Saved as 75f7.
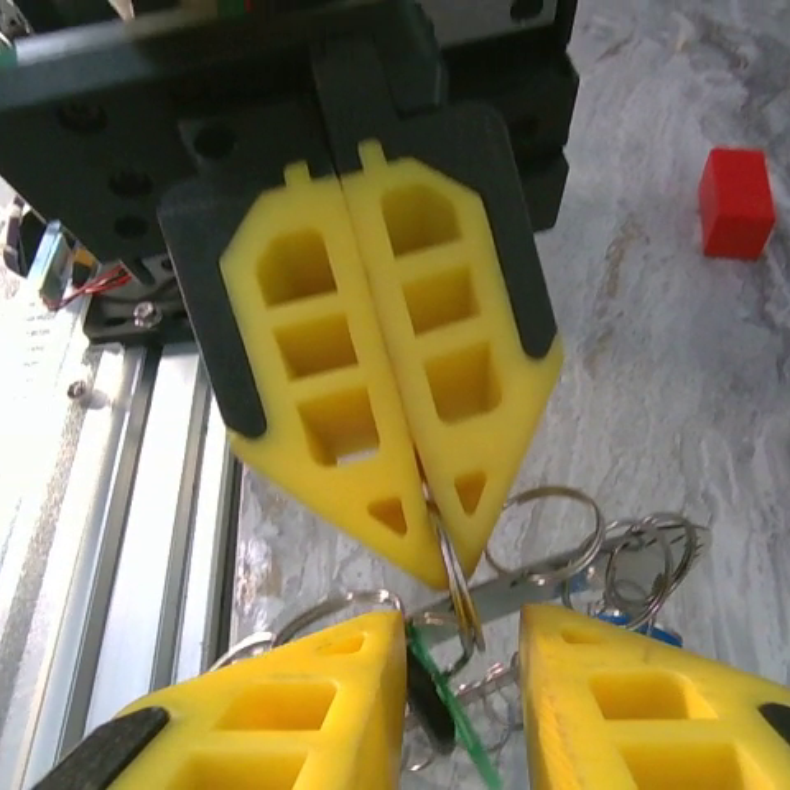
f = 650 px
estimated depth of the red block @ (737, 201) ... 33.6cm
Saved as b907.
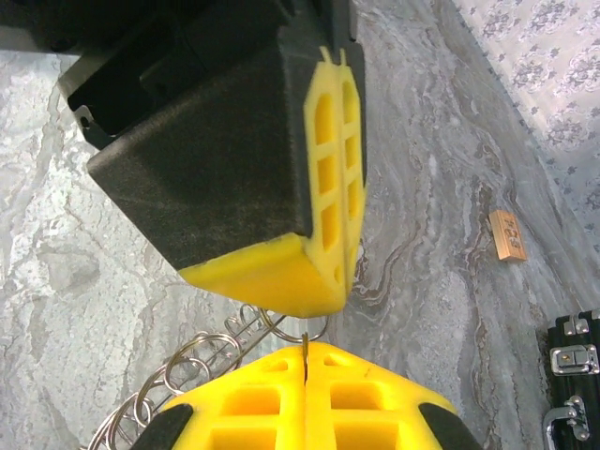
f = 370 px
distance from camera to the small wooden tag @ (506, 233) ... 41.9cm
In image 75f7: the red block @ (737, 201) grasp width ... 4.1cm
